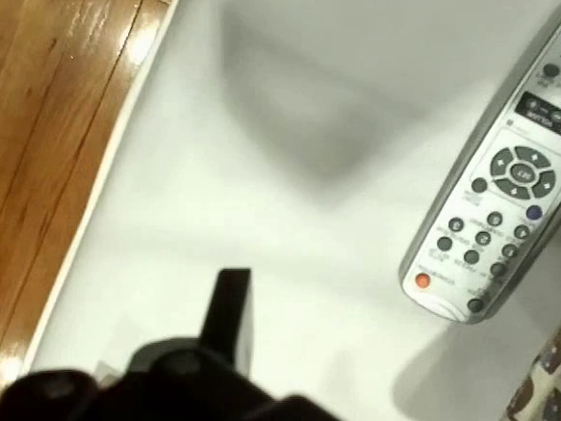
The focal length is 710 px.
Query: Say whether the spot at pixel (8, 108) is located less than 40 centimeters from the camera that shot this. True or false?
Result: false
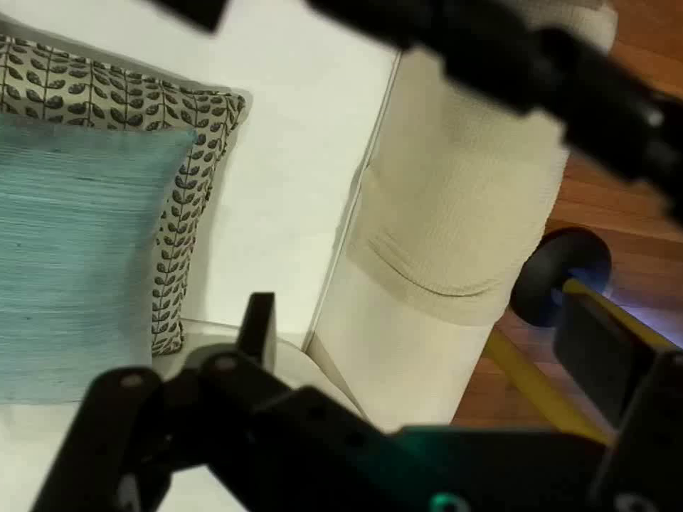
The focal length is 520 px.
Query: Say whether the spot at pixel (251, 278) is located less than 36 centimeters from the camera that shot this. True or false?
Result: false
